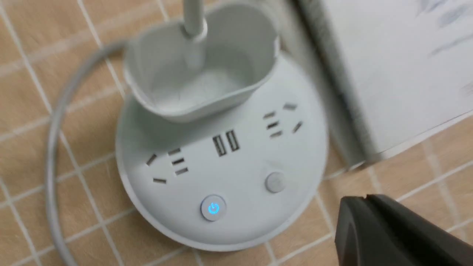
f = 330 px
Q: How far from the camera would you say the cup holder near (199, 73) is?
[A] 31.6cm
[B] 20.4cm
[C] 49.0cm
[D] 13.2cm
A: B
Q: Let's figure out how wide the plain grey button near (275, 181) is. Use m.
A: 0.013m
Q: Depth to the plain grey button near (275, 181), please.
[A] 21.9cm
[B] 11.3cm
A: A
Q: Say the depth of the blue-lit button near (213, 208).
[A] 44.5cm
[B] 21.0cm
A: B
